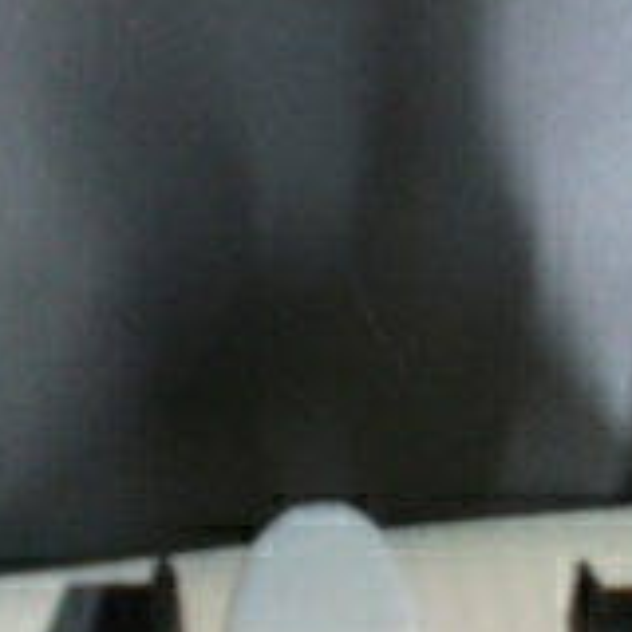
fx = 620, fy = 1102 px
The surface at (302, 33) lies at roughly 0.073 m from the camera.
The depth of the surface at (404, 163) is 0.079 m.
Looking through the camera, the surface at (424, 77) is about 0.075 m away.
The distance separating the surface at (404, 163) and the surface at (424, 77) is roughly 0.007 m.
